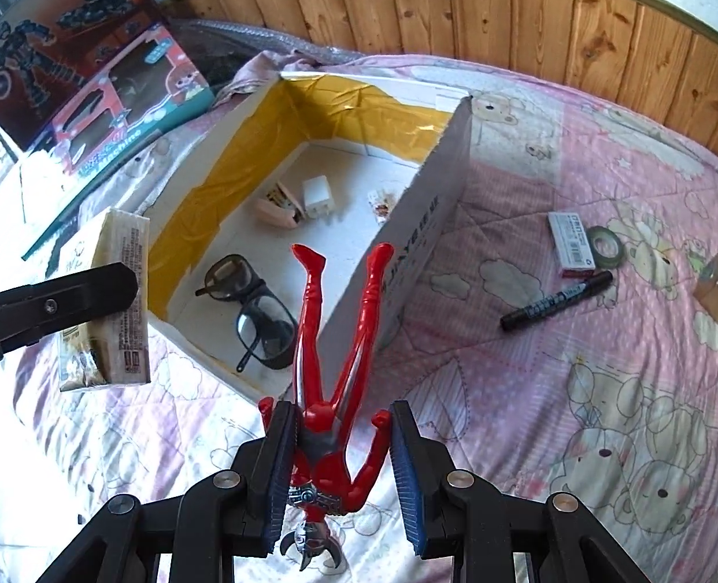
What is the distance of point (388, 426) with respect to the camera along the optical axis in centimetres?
11.1

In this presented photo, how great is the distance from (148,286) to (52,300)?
0.833 ft

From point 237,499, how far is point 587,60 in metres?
0.626

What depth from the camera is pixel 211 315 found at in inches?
13.66

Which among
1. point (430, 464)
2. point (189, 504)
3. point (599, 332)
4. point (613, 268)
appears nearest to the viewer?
point (189, 504)

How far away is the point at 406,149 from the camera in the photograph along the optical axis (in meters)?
0.383

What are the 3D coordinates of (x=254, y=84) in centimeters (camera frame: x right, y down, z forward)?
(-16.7, -35.0, 50.6)

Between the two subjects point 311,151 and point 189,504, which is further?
point 311,151

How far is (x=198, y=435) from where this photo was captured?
293 millimetres

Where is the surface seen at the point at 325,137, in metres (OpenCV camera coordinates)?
(-0.041, -0.199, 0.429)

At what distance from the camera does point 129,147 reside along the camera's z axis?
1.562ft

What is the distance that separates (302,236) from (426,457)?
1.054 feet

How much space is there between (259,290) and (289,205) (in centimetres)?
11.1

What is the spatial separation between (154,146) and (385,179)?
0.398m

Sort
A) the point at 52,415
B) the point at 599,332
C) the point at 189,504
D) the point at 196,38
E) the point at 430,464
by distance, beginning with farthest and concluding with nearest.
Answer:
the point at 196,38
the point at 52,415
the point at 599,332
the point at 430,464
the point at 189,504

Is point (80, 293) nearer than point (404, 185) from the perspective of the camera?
Yes

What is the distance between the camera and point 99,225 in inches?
4.64

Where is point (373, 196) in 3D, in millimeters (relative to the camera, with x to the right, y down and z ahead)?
(16, -105, 382)

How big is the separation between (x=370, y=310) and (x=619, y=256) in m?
0.324

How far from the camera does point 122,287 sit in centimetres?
11.5

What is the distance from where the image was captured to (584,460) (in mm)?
226

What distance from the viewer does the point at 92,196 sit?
47.4 cm

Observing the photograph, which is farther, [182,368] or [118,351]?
[182,368]
